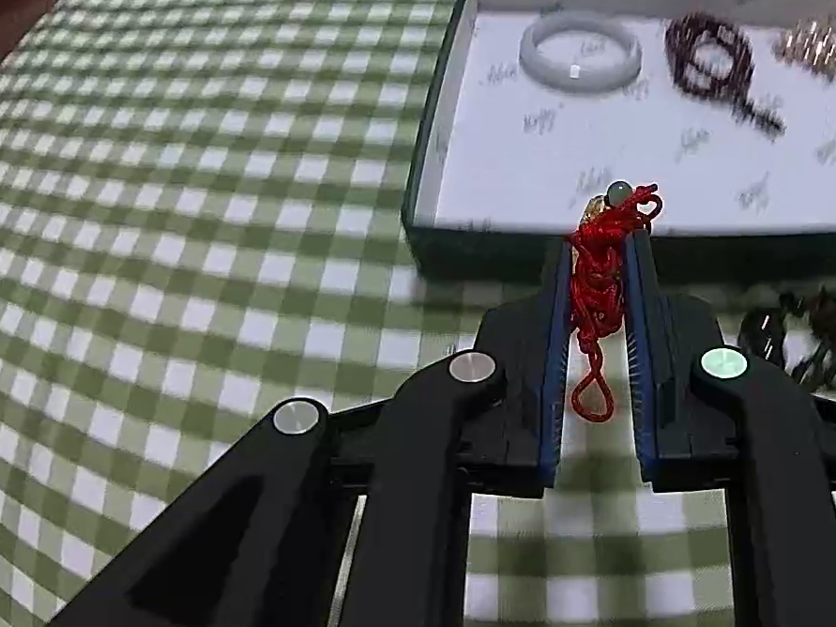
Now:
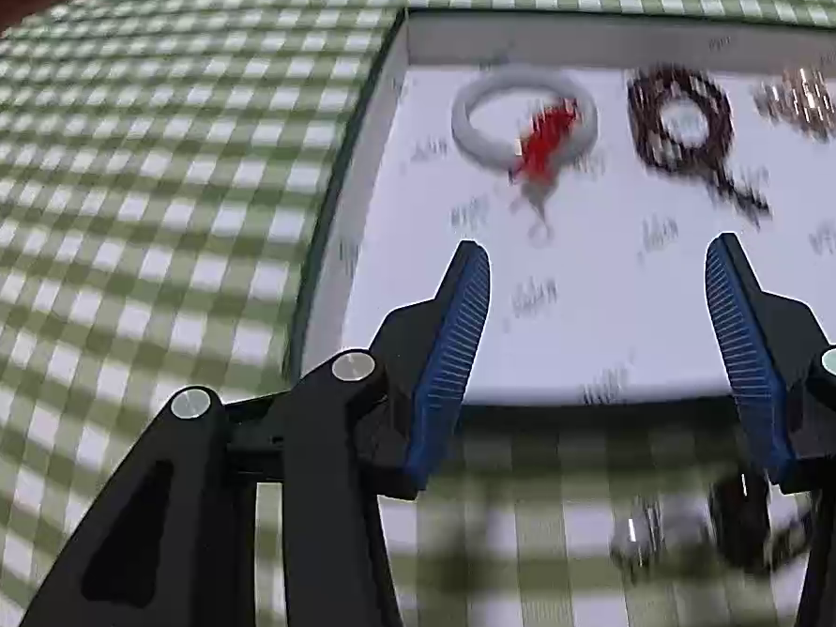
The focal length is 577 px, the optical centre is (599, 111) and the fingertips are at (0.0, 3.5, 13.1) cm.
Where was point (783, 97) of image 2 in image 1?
[797, 44]
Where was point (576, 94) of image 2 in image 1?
[622, 35]
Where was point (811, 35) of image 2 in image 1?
out of view
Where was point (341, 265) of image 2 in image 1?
[435, 156]
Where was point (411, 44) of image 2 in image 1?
out of view
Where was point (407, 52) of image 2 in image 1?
[477, 1]
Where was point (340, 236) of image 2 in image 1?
[434, 138]
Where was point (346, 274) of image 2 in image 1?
[439, 166]
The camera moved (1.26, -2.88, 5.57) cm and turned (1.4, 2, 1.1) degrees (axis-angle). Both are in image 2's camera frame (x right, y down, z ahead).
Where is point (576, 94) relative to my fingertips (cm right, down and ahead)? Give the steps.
In image 1: (622, 35)
Lens distortion: small
Without the rotation = (622, 35) rotated by (-1.4, -2, -1.1) degrees = (600, 49)
Parallax in y = 49 - 94 = -45 px
Pixels from centre = 49 - 111 = -62 px
Depth = (focal length × move down - pixels from centre × move ahead) / parallax = (577 × (-2.88) - (-62) × 5.57) / (-45) = (-1661.76 - (-345.34)) / (-45) = -1316.42 / (-45) = 29.3 cm
Right of the camera = (x - centre x) × depth / focal length = (576 - 599) × 29.3 / 577 = -1.2 cm
Down from the camera = (y - centre y) × depth / focal length = (94 - 111) × 29.3 / 577 = -0.9 cm
From the fingertips = (right, down, depth) - fingertips = (-1.2, -0.9, 29.3) - (0.0, 3.5, 13.1) = (-1.2, -4.4, 16.2) cm
Is that point where the fingertips would close? no
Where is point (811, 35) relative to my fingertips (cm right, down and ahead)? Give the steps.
In image 1: out of view, so can't triangulate
Depth by eye ≈ 32.4 cm
Right of the camera ≈ 12.5 cm
Down from the camera ≈ -4.5 cm
From the fingertips = (right, down, depth) - fingertips = (12.5, -4.5, 32.4) - (0.0, 3.5, 13.1) = (12.5, -8.0, 19.3) cm
Is that point where the fingertips would close? no
